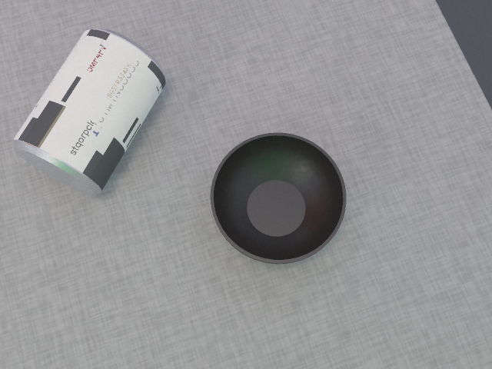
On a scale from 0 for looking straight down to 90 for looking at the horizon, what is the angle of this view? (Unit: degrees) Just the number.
17
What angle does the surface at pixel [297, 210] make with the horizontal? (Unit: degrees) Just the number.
0
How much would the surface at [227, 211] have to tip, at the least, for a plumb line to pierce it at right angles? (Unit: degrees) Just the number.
47
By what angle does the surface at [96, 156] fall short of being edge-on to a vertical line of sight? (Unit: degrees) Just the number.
35
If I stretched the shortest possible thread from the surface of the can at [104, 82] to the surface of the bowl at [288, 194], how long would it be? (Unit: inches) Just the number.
3
